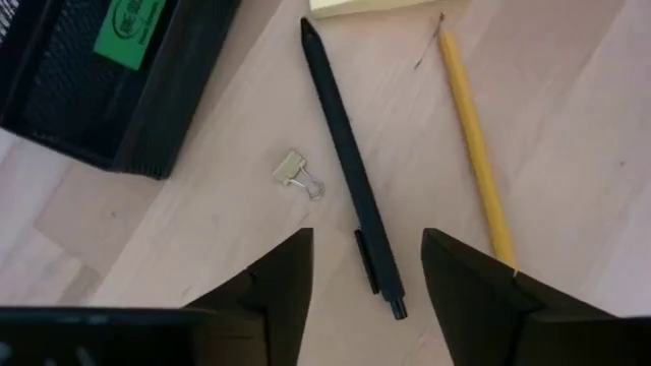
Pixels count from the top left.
A speaker who always confuses left and right asks for 'the right one' of the wooden pencil at pixel (473, 142) and the black pen at pixel (350, 167) in this picture. Which do they actually want, the wooden pencil at pixel (473, 142) or the black pen at pixel (350, 167)?
the black pen
Would the wooden pencil at pixel (473, 142) have to shift left in the image to move horizontally toward the black pen at pixel (350, 167)?
yes
